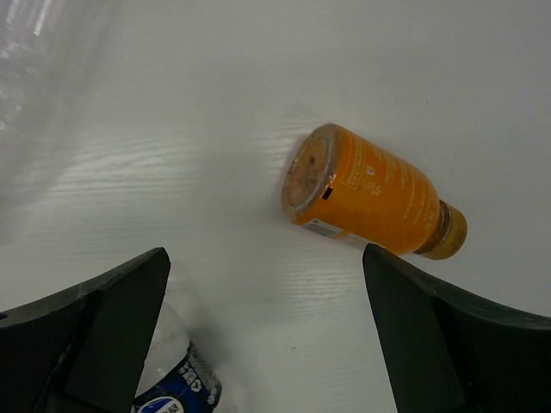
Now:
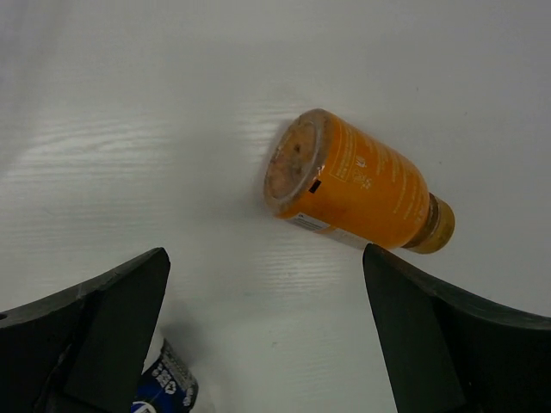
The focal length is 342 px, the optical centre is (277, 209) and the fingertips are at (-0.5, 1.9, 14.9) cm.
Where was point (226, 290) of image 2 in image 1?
[247, 295]
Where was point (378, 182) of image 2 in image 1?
[387, 189]
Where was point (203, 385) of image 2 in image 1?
[226, 386]
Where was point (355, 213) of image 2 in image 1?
[367, 219]
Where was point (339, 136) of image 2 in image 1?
[349, 147]
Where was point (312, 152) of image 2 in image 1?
[324, 163]
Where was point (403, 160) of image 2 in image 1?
[412, 169]
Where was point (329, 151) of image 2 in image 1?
[340, 161]
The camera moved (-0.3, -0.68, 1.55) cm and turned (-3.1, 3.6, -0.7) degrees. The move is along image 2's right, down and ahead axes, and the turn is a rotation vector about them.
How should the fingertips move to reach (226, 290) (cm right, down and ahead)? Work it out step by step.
Same point in image 1: (247, 295)
Lens distortion: small
Corrected for the turn = (247, 295) rotated by (3.1, -3.6, 0.7) degrees = (225, 276)
Parallax in y = 276 - 290 = -14 px
Pixels from centre = 276 - 209 = 67 px
Depth = (focal length × move down - pixels from centre × move ahead) / parallax = (342 × (-0.68) - 67 × 1.55) / (-14) = (-232.56 - 103.85) / (-14) = -336.41 / (-14) = 24.0 cm
Right of the camera = (x - centre x) × depth / focal length = (226 - 277) × 24.0 / 342 = -3.6 cm
Down from the camera = (y - centre y) × depth / focal length = (290 - 209) × 24.0 / 342 = 5.7 cm
From the fingertips = (right, down, depth) - fingertips = (-3.6, 5.7, 24.0) - (-0.5, 1.9, 14.9) = (-3.1, 3.8, 9.1) cm
Is that point where the fingertips would close? no
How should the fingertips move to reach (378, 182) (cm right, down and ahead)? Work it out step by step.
Same point in image 1: (387, 189)
Lens distortion: small
Corrected for the turn = (387, 189) rotated by (3.1, -3.6, 0.7) degrees = (365, 172)
Parallax in x = 365 - 378 = -13 px
Pixels from centre = 365 - 277 = 88 px
Depth = (focal length × move right - pixels from centre × move ahead) / parallax = (342 × (-0.3) - 88 × 1.55) / (-13) = (-102.6 - 136.4) / (-13) = -239 / (-13) = 18.4 cm
Right of the camera = (x - centre x) × depth / focal length = (378 - 277) × 18.4 / 342 = 5.4 cm
Down from the camera = (y - centre y) × depth / focal length = (182 - 209) × 18.4 / 342 = -1.5 cm
From the fingertips = (right, down, depth) - fingertips = (5.4, -1.5, 18.4) - (-0.5, 1.9, 14.9) = (5.9, -3.4, 3.5) cm
Is that point where the fingertips would close? no
